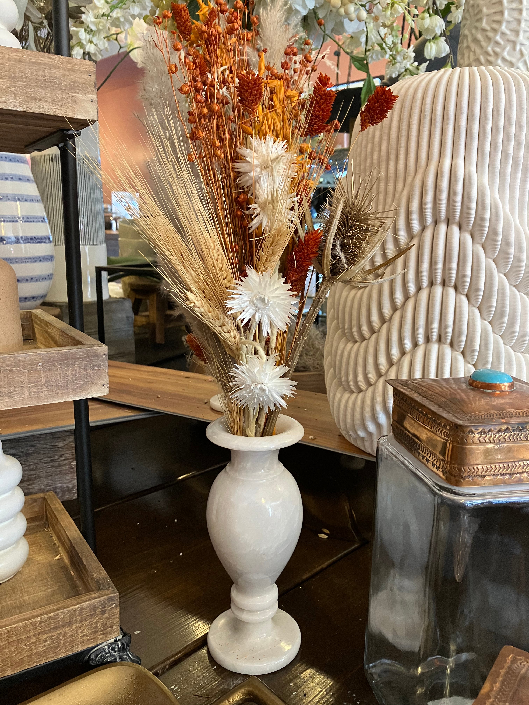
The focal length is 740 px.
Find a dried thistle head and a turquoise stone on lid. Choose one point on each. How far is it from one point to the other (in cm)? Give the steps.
Dried thistle head: at (350, 229), depth ≈ 67.0 cm
Turquoise stone on lid: at (491, 381), depth ≈ 62.6 cm
Offset in the image plane ≈ 17.6 cm
Depth offset = 67.0 - 62.6 = 4.4 cm
Straight-line distance = sqrt(offset in the image plane^2 + depth offset^2) = sqrt(17.6^2 + 4.4^2) = 18.1 cm
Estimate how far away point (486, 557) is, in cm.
64.3
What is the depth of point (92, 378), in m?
0.651
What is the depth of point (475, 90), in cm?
74.9
